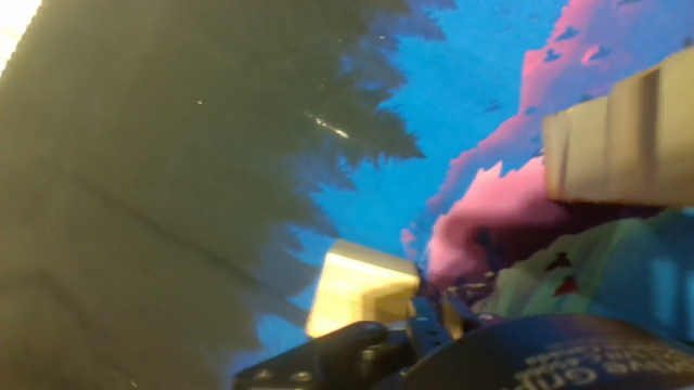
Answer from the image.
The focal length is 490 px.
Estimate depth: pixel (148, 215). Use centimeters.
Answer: 38.3 centimetres
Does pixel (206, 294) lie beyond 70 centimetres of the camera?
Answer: no
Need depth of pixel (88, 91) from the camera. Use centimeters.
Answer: 38.1 centimetres
